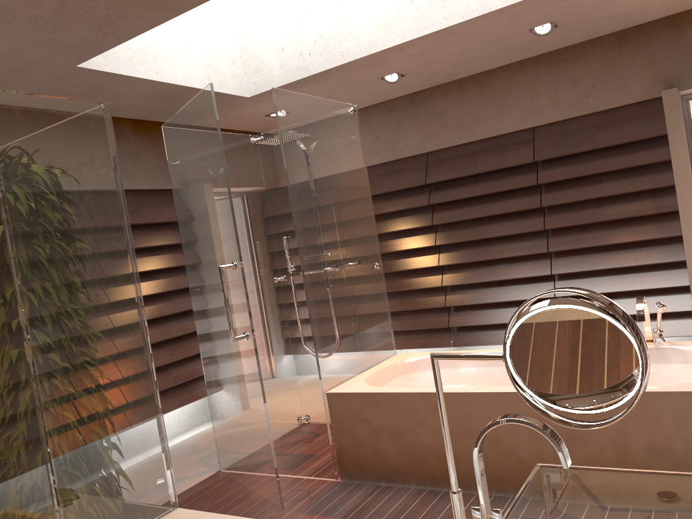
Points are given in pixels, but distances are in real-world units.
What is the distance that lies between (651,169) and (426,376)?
2470 millimetres

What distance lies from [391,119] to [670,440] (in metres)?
3.92

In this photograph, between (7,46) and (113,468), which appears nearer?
(113,468)

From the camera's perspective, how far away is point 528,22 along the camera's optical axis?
3831mm

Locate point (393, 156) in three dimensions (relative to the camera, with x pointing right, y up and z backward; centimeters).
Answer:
(45, 98, -568)

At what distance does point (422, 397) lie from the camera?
3.00m

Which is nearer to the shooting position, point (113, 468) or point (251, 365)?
point (113, 468)

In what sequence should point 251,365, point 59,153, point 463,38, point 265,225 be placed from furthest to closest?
point 265,225, point 463,38, point 251,365, point 59,153

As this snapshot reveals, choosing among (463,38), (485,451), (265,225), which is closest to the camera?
(485,451)

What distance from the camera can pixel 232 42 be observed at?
4.44 metres

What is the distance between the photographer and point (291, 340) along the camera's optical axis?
4.53 metres

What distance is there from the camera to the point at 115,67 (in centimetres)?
352

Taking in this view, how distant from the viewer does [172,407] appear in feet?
15.8

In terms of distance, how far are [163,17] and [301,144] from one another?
981mm

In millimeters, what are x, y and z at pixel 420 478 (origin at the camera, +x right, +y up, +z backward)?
(381, -1119, -3058)

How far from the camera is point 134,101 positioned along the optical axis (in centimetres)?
414

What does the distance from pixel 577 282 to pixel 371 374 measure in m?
2.24

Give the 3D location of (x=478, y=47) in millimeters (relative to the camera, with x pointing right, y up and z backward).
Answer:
(927, 1486, -4205)

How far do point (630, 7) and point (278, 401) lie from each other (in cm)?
355

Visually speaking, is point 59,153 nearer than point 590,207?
Yes

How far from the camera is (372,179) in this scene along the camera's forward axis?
5.83 m

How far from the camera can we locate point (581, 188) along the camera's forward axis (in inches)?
189

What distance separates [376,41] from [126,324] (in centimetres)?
287
